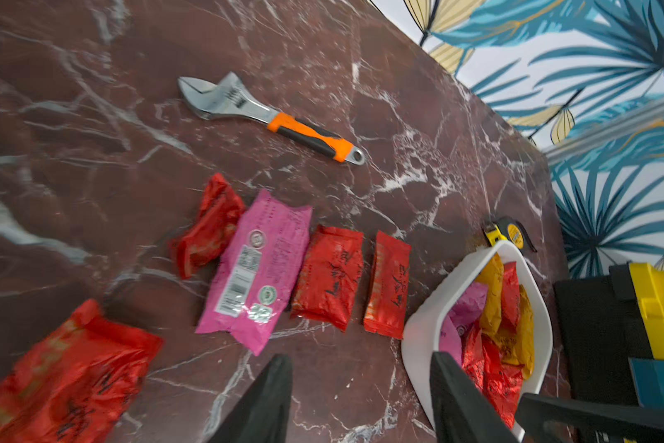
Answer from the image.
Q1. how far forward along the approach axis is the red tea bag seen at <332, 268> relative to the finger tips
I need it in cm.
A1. ~14.8 centimetres.

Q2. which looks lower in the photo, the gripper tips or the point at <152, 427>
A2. The point at <152, 427>.

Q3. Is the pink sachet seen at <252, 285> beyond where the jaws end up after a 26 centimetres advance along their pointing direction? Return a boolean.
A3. False

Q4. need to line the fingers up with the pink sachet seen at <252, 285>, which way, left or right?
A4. Left.

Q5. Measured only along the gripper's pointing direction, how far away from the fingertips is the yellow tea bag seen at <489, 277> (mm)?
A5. ~230 millimetres.

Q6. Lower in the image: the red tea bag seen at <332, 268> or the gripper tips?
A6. The gripper tips.

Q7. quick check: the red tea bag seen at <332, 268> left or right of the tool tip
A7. Left.

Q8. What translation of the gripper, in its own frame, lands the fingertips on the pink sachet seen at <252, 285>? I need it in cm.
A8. Left 8.5 centimetres, down 6.3 centimetres, forward 10.7 centimetres.

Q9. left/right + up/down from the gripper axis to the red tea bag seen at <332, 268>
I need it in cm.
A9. Left 2.6 centimetres, down 8.0 centimetres.

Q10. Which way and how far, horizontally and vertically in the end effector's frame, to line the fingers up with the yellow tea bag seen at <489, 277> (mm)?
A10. Right 174 millimetres, down 159 millimetres.

